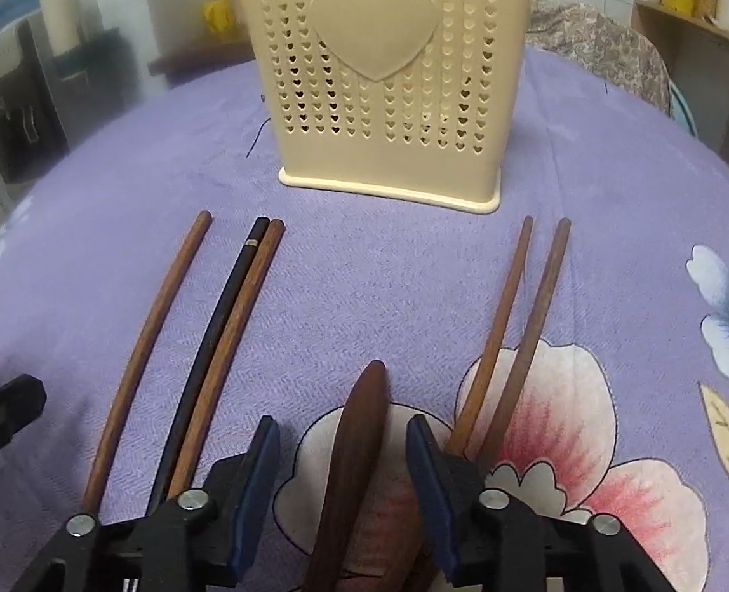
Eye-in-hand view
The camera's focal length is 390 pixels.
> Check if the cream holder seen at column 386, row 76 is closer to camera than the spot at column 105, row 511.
no
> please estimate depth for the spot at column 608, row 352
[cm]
about 14.4cm
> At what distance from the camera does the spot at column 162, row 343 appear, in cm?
about 15.5cm
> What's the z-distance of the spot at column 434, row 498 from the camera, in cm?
about 7.9cm
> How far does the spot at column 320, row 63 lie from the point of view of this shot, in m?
about 0.166m
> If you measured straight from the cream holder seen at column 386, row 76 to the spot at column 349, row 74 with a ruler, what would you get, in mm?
about 18mm
